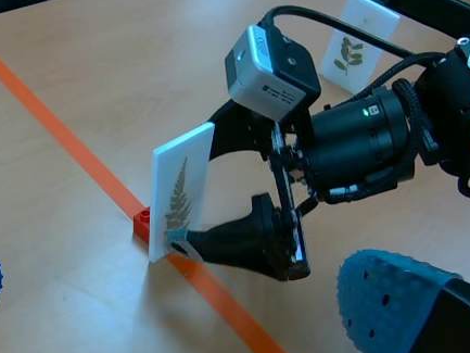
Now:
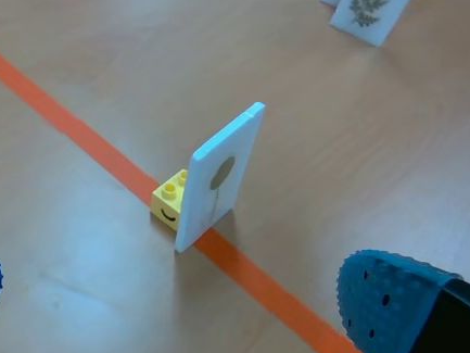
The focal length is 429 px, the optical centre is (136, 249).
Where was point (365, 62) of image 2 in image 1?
hidden
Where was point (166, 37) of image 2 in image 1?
[178, 101]
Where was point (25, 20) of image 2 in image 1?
[70, 82]
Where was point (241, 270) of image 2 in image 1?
[203, 285]
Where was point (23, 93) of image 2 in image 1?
[60, 139]
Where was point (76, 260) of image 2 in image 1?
[80, 264]
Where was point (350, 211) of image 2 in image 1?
hidden
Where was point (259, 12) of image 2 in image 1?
hidden
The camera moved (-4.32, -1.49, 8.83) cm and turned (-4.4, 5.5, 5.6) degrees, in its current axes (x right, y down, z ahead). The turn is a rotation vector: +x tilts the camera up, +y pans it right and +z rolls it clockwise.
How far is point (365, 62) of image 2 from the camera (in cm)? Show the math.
In image 1: hidden, so can't triangulate
Estimated depth: about 39.0 cm
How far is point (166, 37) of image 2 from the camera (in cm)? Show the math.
In image 1: (178, 101)
Lens distortion: small
With the camera's turn undone = (178, 101) rotated by (4.4, -5.5, -5.6) degrees = (121, 62)
Disparity in x = 121 - 166 = -45 px
Pixels from centre = 121 - 136 = -15 px
Depth = (focal length * move right - pixels from centre * move ahead) / disparity = (429 * (-4.32) - (-15) * 8.83) / (-45) = (-1853.28 - (-132.45)) / (-45) = -1720.83 / (-45) = 38.2 cm
